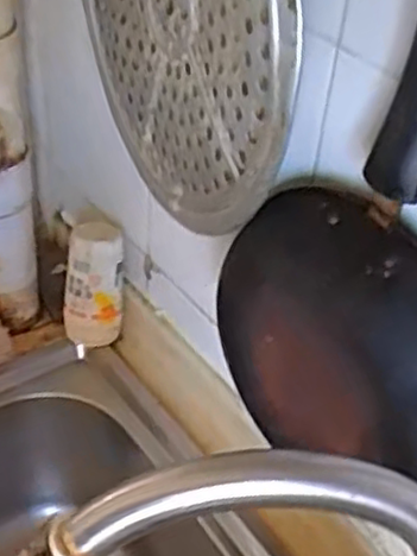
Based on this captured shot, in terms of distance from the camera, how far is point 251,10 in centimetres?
45.7

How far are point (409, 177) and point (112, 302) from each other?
398 mm

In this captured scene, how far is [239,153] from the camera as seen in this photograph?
522mm

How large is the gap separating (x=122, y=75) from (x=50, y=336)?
0.29 m

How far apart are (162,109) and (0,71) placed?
13.4 cm

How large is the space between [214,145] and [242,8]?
0.10 metres

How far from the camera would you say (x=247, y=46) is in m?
0.47

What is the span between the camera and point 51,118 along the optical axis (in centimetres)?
84.1

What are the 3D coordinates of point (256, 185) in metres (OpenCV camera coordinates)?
(0.030, -0.057, 0.496)

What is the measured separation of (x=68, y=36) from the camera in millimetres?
792

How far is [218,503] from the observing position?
0.31 m

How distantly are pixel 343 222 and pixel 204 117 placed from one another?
0.472 ft

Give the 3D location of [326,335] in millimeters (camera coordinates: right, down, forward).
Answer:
(71, 35, 474)

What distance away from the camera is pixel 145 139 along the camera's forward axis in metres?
0.64

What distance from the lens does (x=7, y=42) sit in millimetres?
615

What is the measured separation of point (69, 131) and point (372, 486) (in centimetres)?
62.0

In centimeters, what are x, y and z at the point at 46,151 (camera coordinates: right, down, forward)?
(-17.5, -13.7, 85.9)

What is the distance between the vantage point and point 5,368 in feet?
2.47
